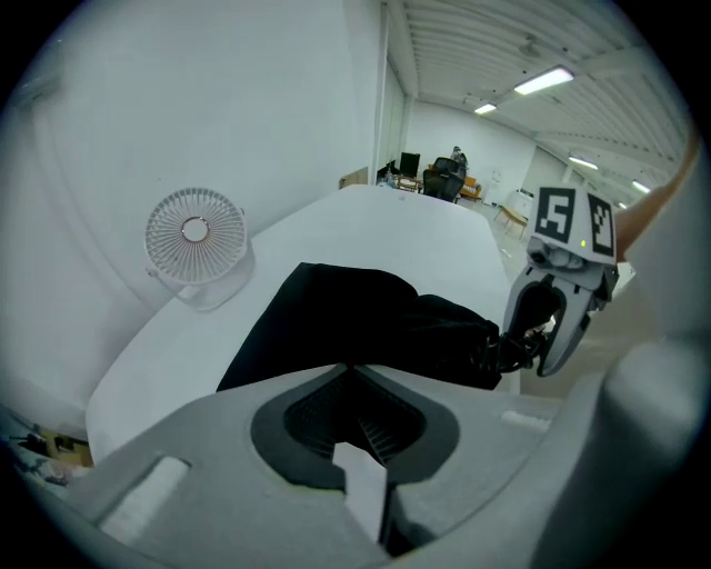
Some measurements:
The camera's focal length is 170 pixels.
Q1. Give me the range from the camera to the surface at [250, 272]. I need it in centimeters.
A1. 29.9 cm

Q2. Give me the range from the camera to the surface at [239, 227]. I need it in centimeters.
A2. 22.4 cm

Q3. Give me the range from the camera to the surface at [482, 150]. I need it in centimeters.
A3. 289.3 cm

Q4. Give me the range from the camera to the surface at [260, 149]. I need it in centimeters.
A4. 37.9 cm

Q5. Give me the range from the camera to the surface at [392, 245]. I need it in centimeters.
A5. 36.9 cm

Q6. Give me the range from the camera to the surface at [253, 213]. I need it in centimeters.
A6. 44.9 cm

